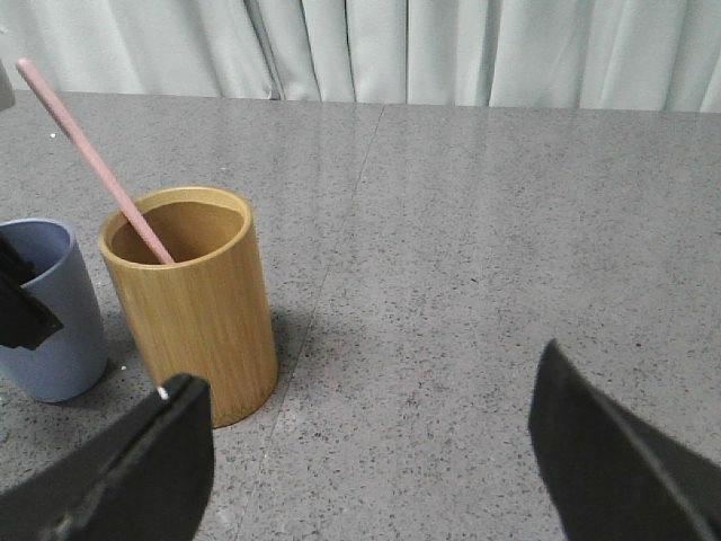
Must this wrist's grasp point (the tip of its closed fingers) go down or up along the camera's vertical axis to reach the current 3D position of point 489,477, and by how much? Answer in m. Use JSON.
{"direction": "down", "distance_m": 0.094}

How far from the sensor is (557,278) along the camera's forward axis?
45.6 centimetres

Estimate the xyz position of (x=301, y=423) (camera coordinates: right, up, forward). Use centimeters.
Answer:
(-3.5, -10.5, 35.3)

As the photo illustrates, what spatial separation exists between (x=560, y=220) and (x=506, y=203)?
5.4 cm

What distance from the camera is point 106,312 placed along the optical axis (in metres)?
0.440

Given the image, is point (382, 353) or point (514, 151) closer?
point (382, 353)

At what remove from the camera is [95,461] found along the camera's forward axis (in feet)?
0.264

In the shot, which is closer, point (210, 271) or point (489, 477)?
point (210, 271)

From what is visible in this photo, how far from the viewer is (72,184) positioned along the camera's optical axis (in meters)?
0.612

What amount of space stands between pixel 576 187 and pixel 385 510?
0.392m

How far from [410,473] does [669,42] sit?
60.1 cm

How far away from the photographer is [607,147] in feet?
2.077

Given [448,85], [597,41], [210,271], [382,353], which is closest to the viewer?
[210,271]

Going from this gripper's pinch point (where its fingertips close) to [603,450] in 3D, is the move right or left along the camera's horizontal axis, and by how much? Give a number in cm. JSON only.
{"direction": "right", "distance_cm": 3.4}

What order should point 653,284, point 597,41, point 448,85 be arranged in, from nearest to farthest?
1. point 653,284
2. point 597,41
3. point 448,85

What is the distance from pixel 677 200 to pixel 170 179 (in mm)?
521

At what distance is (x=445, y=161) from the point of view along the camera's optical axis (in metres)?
0.621

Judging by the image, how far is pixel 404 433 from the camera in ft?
1.131

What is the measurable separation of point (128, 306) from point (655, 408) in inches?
12.73

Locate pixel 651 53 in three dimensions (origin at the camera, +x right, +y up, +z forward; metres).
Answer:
(0.349, 0.242, 0.664)

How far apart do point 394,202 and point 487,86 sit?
279 mm

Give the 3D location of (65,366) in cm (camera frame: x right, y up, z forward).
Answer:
(-18.4, -6.9, 35.3)

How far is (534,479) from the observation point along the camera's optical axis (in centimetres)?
31.8

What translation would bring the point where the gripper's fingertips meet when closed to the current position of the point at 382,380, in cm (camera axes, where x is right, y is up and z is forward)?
(1.4, -5.2, 26.2)

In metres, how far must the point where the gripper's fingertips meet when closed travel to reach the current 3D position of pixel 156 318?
0.214

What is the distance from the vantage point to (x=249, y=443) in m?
0.343

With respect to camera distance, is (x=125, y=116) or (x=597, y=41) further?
(x=125, y=116)
